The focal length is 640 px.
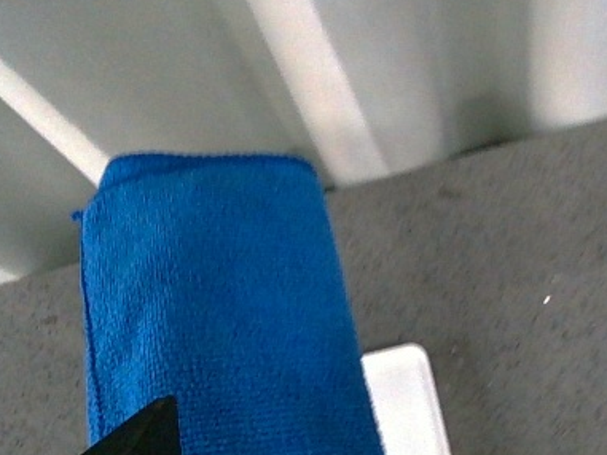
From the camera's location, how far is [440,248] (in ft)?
1.242

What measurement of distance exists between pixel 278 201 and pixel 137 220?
5.2 cm

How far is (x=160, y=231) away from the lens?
235mm

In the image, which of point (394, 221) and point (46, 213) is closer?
point (394, 221)

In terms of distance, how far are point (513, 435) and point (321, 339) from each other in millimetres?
147

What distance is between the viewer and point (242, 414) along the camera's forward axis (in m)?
0.194

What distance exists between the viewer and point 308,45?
1.071 feet

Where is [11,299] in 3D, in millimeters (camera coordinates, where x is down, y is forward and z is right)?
(52, 467, -204)

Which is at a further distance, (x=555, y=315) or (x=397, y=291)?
(x=397, y=291)

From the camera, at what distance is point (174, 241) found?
23.2 cm

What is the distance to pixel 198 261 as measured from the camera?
0.227 m

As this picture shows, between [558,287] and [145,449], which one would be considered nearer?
[145,449]

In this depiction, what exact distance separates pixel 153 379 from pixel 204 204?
0.072m

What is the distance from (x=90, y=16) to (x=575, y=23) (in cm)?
24.8

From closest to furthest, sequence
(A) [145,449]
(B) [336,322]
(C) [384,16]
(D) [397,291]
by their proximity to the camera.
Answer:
(A) [145,449] < (B) [336,322] < (C) [384,16] < (D) [397,291]

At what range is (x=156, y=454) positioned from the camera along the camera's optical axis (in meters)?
0.093

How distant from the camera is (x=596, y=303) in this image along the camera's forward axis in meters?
0.329

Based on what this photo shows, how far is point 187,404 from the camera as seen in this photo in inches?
7.61

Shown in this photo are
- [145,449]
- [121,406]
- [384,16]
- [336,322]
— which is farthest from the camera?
[384,16]

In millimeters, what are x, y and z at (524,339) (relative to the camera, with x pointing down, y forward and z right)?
(61, 331, 120)

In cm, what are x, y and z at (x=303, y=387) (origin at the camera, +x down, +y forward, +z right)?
(5.2, 20.6, 0.0)

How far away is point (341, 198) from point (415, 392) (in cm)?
14.7

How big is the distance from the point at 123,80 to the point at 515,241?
0.773 feet
